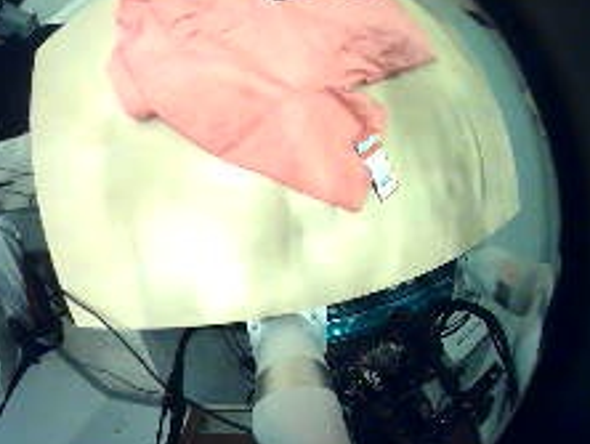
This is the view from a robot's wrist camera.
(1) Guess how far the spot at pixel (62,81) is from the lens. Answer in m. Format: JSON
Solution: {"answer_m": 0.156}
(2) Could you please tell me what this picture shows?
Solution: A pinkish-red piece of fabric with white tags lies on a pale yellow surface, with cables and pieces of equipment around the edges of the view.
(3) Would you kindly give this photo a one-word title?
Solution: Laundry
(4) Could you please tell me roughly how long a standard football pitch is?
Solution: A standard football pitch is usually about 100 to 110 metres long for international matches.
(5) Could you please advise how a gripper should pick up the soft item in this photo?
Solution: Please pinch a fold of the fabric gently and lift it slowly so that it doesn't snag or slip.
(6) Are the camera and the point at (256,67) more than 0.36 m apart? Format: JSON
Solution: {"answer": false}
